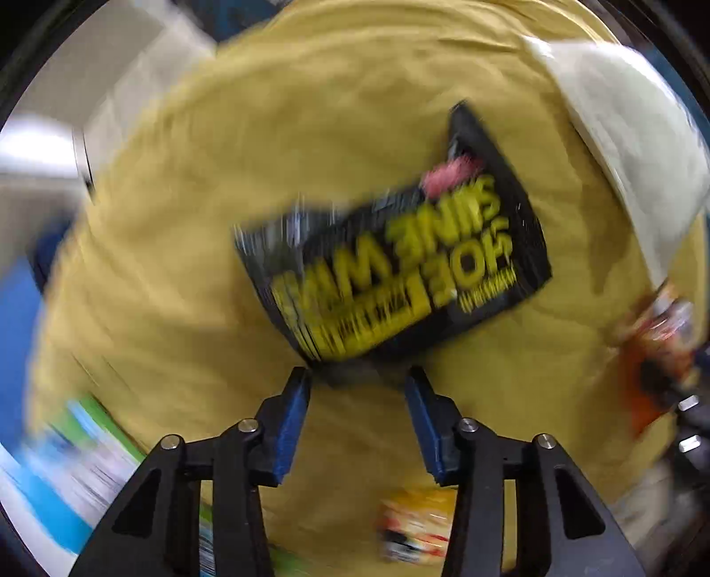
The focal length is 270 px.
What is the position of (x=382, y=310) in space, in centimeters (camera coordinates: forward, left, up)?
(7.9, -0.8, -0.3)

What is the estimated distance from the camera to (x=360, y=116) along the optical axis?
68mm

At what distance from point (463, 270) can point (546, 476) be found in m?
0.065

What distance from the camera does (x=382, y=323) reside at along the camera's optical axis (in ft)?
0.266

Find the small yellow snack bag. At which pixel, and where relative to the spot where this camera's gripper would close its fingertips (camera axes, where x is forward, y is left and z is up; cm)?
(415,527), offset (-2.1, -3.3, -9.1)

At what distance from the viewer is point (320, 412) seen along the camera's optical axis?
0.313 feet

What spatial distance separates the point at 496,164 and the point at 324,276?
0.061 m

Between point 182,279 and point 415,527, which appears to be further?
point 415,527

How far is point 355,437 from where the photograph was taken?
96 mm

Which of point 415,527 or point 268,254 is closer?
point 268,254

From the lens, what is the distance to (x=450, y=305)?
7.8cm

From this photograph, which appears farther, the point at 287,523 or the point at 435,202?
the point at 287,523

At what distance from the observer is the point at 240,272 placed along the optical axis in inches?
3.36

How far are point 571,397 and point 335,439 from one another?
105mm

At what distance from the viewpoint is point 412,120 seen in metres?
0.068

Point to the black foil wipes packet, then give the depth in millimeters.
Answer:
(395,270), 75 millimeters

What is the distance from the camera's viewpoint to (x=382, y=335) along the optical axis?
0.271 feet

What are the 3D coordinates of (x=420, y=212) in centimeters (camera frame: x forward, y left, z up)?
(6.9, -1.7, 2.4)
